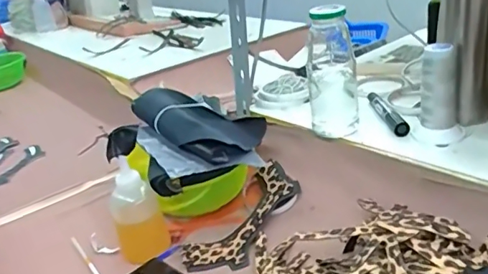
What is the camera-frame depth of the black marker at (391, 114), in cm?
70.3
